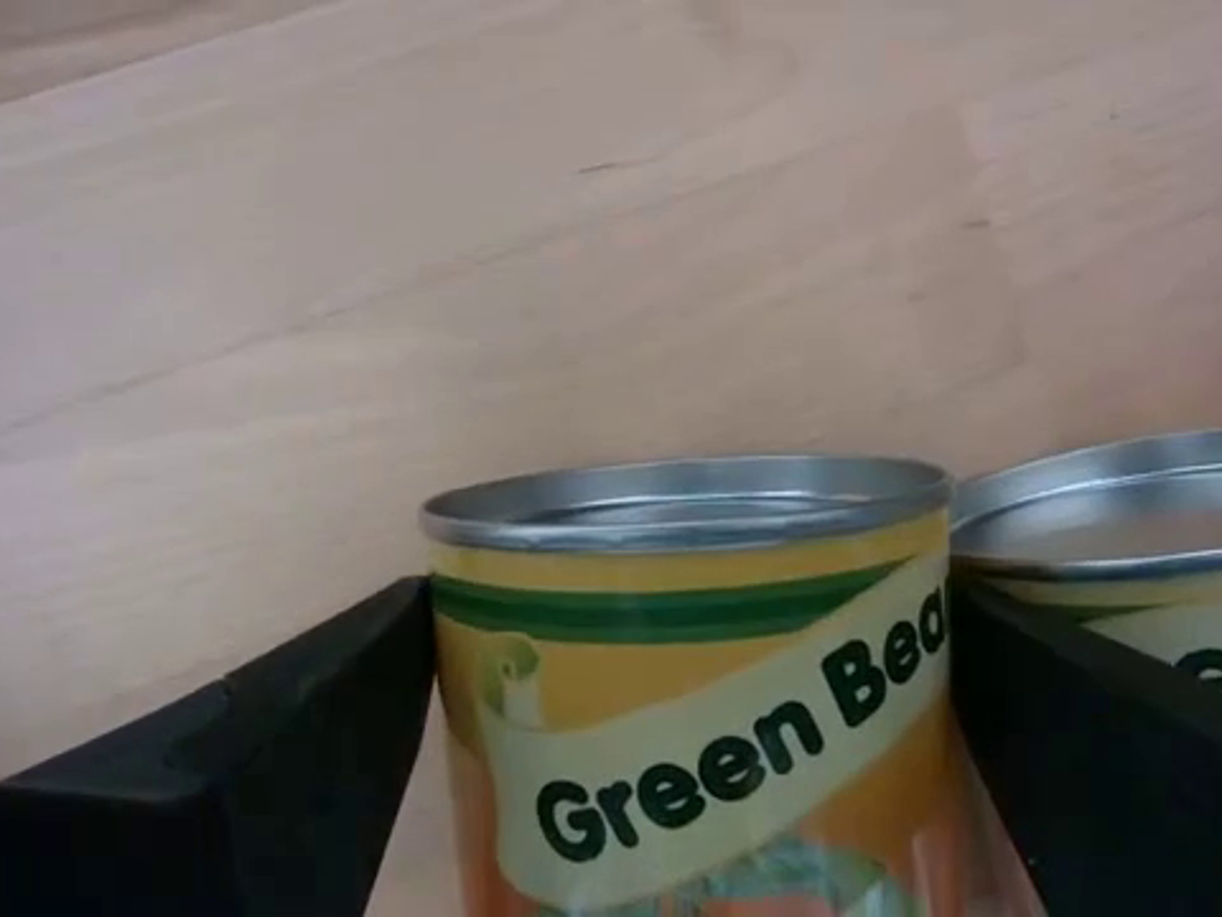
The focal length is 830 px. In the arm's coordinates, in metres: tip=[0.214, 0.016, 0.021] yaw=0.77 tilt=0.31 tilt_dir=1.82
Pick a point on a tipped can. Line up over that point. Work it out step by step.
Tipped can: pixel (693, 676)
Going straight down, the gripper lands at: (684, 611)
Offset right in the picture ≈ -0.008 m
Offset up in the picture ≈ 0.002 m
Picture right, in the arm's axes = (cos(yaw), sin(yaw)) = (cos(0.77), sin(0.77)) = (0.718, 0.696)
Picture up, in the arm's axes = (-sin(yaw), cos(yaw)) = (-0.696, 0.718)
Move = offset right × picture right + offset up × picture up = -0.008 × (0.718, 0.696) + 0.002 × (-0.696, 0.718) = (-0.007, -0.004) m
Goal = tip + move = (0.214, 0.016) + (-0.007, -0.004) = (0.207, 0.012) m
Length of the move = √((-0.007)² + (-0.004)²) = 0.008 m
Lined up before moving (within 0.02 m)? 0.008 < 0.02, so yes
